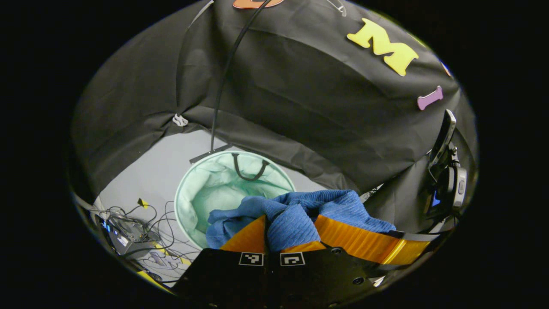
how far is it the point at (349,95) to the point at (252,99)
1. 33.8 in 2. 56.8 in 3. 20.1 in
3
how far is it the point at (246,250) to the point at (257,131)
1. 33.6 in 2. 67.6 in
1
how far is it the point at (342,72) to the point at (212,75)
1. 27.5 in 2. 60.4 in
1
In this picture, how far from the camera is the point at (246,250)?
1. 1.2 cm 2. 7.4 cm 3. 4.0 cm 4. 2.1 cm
2
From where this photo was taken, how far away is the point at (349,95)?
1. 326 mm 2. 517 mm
2
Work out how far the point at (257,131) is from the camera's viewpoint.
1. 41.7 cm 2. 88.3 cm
2
